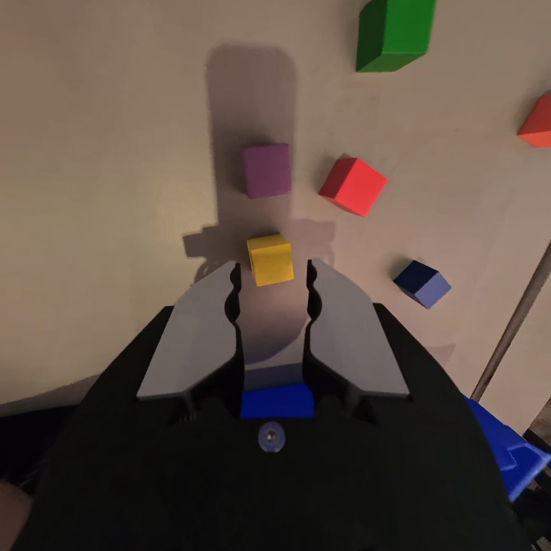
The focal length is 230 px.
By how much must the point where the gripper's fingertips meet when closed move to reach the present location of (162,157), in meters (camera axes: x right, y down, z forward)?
(-0.063, -0.060, -0.015)

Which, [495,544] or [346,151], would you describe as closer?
[495,544]

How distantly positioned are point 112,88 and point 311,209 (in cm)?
12.5

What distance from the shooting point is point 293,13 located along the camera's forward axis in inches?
4.63

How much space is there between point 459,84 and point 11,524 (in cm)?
42.2

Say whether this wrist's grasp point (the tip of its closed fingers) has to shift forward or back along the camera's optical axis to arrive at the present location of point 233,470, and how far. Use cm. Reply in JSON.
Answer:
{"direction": "back", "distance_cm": 10.0}

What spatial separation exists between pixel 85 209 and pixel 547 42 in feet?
1.004

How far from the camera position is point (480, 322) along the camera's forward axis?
0.253 metres

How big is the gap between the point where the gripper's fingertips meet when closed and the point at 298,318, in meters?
0.072

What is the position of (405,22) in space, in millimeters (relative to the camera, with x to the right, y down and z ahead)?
(61, -118, 108)

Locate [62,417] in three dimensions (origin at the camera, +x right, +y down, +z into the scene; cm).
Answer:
(-16.4, 11.0, 17.8)

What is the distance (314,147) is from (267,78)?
0.044 m

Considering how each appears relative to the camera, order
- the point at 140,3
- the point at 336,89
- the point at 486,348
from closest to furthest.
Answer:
the point at 140,3 < the point at 336,89 < the point at 486,348

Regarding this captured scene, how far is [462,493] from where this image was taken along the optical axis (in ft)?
0.148

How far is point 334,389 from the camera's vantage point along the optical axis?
0.068 metres

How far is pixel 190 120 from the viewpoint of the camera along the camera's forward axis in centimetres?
12.7

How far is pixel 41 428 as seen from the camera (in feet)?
0.570

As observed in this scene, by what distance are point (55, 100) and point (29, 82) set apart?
10 millimetres

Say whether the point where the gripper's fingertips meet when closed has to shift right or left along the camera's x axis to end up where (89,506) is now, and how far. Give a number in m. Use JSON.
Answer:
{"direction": "left", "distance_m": 0.032}

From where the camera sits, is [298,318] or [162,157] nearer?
[162,157]

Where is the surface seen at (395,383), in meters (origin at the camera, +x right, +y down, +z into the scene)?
(0.034, 0.030, 0.065)

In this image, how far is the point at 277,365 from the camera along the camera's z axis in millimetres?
216

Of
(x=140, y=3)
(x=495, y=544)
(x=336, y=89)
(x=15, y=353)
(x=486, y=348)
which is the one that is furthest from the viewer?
(x=486, y=348)

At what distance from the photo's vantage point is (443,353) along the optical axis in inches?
10.35

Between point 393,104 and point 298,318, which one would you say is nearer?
point 393,104

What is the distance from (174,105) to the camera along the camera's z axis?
123 millimetres

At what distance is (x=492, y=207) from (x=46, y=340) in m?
0.355
